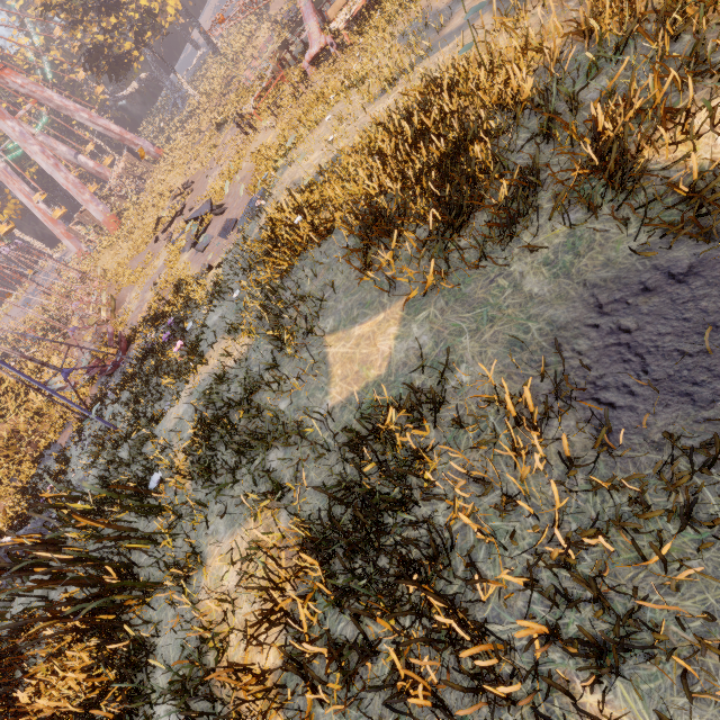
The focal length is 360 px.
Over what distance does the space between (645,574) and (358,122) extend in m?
10.0

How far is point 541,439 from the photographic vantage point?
9.11 feet

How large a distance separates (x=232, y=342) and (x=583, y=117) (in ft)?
21.5

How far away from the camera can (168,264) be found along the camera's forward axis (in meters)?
17.8

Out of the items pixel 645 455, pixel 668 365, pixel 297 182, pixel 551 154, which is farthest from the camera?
pixel 297 182

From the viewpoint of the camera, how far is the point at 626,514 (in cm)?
240

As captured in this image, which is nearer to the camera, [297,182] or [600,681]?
[600,681]

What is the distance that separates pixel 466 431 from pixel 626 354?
142 centimetres

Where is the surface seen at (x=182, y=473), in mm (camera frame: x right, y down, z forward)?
(-2813, 1795, 5715)

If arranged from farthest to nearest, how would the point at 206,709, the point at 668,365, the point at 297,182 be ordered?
the point at 297,182 > the point at 206,709 > the point at 668,365

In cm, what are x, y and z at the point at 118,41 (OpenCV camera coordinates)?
(-2568, -3394, 3831)

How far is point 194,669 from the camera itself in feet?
13.1

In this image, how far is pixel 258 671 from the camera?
11.5 feet

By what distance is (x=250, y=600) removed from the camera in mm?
3971

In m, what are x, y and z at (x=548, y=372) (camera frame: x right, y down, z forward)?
(1.66, 0.11, 3.17)

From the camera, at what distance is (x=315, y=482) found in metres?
4.18

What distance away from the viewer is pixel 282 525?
4176 mm

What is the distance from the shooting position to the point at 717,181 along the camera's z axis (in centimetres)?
278

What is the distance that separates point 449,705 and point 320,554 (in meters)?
1.47

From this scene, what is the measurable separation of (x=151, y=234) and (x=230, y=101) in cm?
1529

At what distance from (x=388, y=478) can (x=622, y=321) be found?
8.25 ft

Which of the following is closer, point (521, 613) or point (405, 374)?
point (521, 613)

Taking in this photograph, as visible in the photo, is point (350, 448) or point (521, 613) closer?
point (521, 613)
